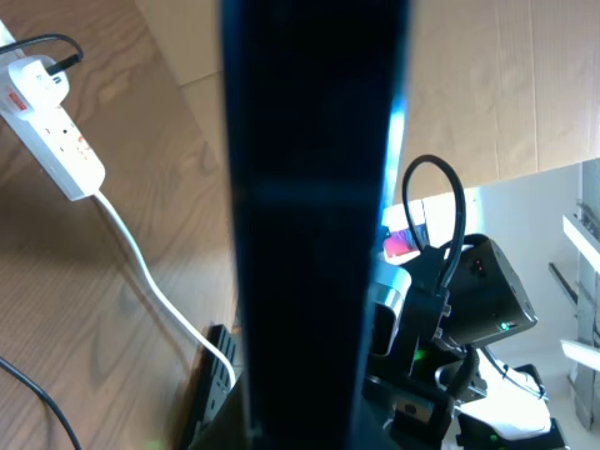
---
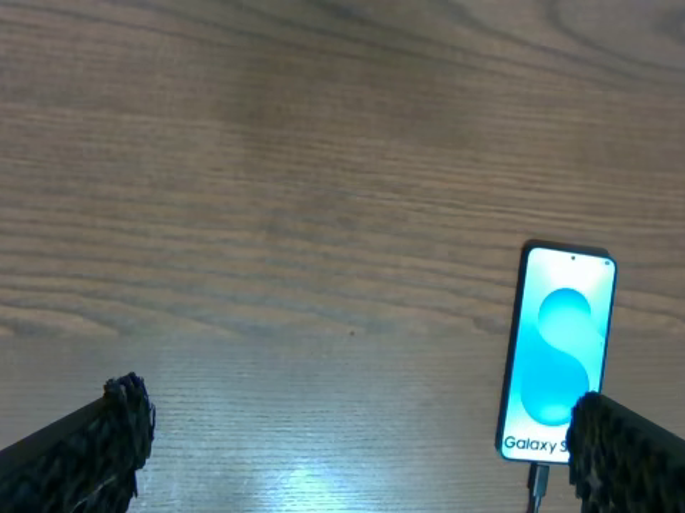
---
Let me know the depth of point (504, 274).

33.9 cm.

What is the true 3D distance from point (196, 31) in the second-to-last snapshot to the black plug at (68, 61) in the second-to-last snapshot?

43.3 cm.

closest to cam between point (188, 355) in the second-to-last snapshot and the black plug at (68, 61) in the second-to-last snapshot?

The black plug at (68, 61) in the second-to-last snapshot.

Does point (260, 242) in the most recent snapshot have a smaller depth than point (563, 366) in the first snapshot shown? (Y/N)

Y.

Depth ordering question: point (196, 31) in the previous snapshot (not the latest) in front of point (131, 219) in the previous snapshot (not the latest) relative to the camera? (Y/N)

N.

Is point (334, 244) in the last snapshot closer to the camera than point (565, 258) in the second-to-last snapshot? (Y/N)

Y.

